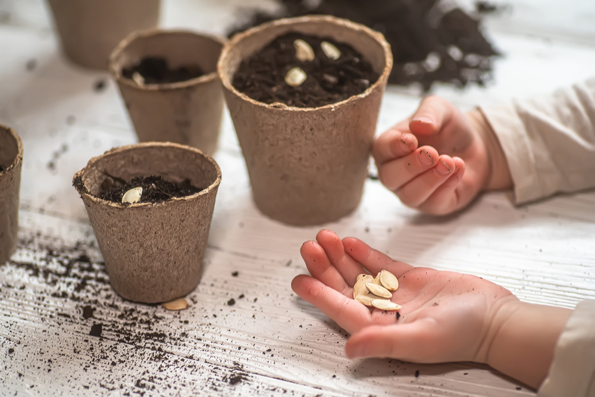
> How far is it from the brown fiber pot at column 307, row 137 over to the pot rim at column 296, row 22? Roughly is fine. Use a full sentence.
The 3D distance between the brown fiber pot at column 307, row 137 and the pot rim at column 296, row 22 comes to 99 millimeters.
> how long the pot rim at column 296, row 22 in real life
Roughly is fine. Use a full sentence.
Measured end to end, the pot rim at column 296, row 22 is approximately 110 millimeters.
